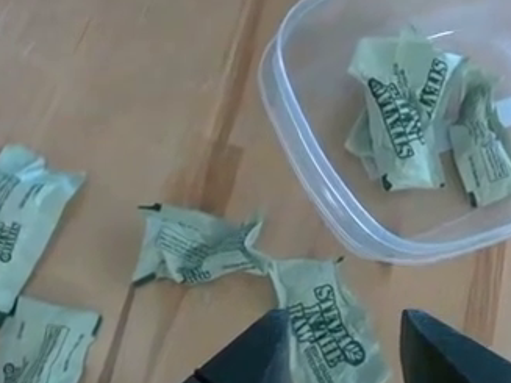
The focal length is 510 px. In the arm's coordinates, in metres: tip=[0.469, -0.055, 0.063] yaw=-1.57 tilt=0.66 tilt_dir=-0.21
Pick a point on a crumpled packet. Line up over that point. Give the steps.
Crumpled packet: pixel (328, 347)
Going straight down, the gripper lands at: (308, 360)
Error right in the image ≈ 0.007 m
Error up in the image ≈ 0.004 m
Image right, in the arm's axes = (cos(yaw), sin(yaw)) = (cos(-1.57), sin(-1.57)) = (0.001, -1.000)
Image up, in the arm's axes = (-sin(yaw), cos(yaw)) = (1.000, 0.001)
Move = error right * image right + error up * image up = 0.007 * (0.001, -1.000) + 0.004 * (1.000, 0.001) = (0.004, -0.007) m
Target = tip + move = (0.469, -0.055) + (0.004, -0.007) = (0.473, -0.062) m
Distance to move = sqrt(0.004^2 + (-0.007)^2) = 0.008 m
Lined up to begin with (within 0.02 m)? 0.008 < 0.02, so yes
